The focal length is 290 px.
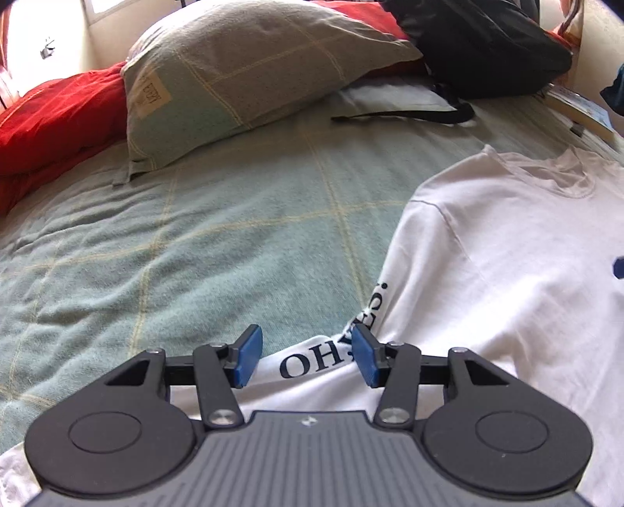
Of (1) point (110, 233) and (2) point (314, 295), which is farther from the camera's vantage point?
(1) point (110, 233)

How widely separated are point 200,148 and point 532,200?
380 mm

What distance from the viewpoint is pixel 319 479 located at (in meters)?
0.045

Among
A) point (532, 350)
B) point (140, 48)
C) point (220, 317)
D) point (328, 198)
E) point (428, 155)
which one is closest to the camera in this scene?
point (532, 350)

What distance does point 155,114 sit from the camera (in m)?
0.304

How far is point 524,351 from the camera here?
12.4cm

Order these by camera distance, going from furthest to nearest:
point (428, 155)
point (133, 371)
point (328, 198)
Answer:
1. point (428, 155)
2. point (328, 198)
3. point (133, 371)

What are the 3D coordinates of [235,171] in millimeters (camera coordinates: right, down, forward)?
(-76, -94, 284)

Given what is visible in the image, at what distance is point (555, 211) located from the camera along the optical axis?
0.646 ft

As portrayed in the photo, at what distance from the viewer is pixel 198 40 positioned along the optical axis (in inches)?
11.98

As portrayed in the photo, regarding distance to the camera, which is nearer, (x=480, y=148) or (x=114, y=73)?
(x=480, y=148)

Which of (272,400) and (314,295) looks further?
(314,295)

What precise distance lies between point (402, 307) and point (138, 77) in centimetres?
46.5

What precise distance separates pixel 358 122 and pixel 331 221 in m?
0.183

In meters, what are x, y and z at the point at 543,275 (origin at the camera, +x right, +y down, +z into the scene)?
(0.164, 0.009, 0.154)

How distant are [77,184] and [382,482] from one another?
519 millimetres

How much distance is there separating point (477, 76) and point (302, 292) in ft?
1.376

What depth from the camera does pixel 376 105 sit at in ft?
1.160

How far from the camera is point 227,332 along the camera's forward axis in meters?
0.168

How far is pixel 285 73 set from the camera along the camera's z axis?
1.039ft

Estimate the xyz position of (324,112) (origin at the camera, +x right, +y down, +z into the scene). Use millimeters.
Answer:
(21, -200, 351)

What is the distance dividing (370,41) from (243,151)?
24.5 centimetres

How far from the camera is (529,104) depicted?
1.207 feet
